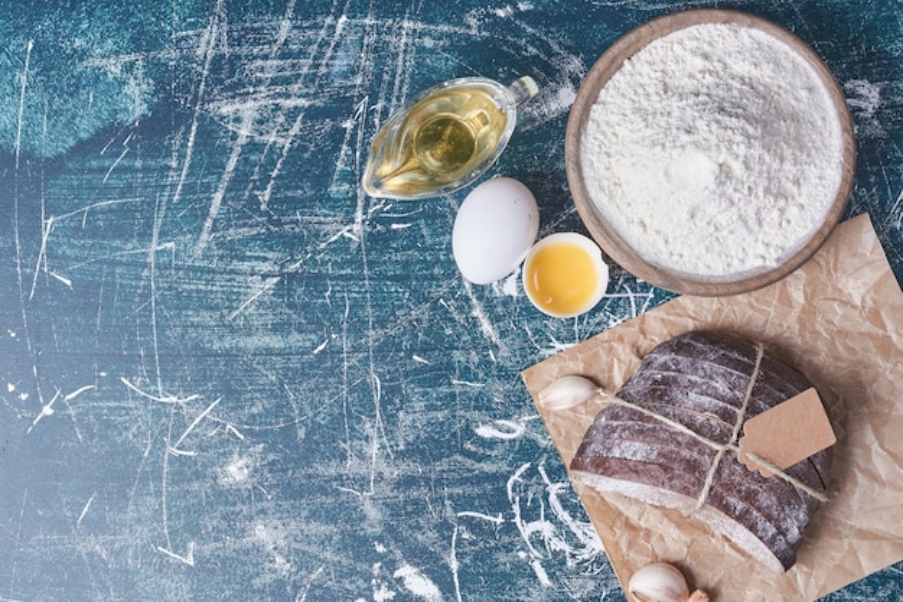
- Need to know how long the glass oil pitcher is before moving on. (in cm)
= 11
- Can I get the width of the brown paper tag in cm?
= 3
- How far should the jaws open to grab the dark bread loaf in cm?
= 12
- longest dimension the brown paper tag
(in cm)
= 5
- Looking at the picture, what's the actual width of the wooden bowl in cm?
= 15
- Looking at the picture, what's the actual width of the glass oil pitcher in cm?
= 6
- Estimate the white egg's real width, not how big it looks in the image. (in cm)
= 4
